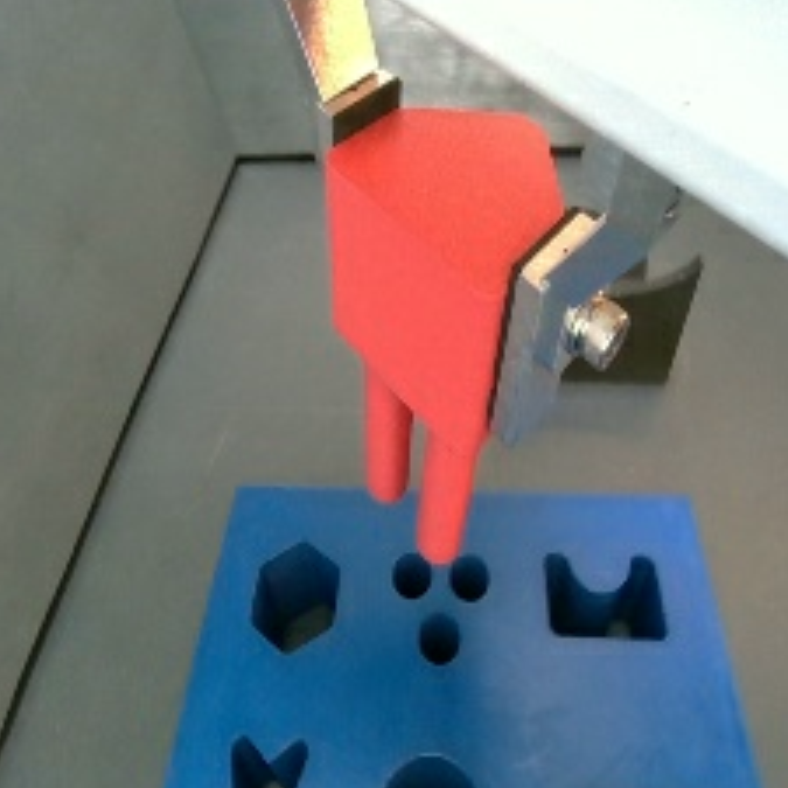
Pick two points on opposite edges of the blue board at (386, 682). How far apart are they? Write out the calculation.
Physical span ≈ 22.8 cm
Opposite edges: (190, 682), (730, 682)
Apparent span = 730 - 190 = 540 px
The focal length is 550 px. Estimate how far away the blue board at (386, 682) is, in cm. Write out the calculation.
Distance = focal length × physical span / apparent span = 550 × 22.8 / 540 = 23.2 cm
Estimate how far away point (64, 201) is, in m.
0.393
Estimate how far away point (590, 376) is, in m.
0.374
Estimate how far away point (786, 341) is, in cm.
38.2
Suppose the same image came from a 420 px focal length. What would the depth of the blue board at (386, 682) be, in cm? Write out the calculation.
Distance = focal length × physical span / apparent span = 420 × 22.8 / 540 = 17.7 cm
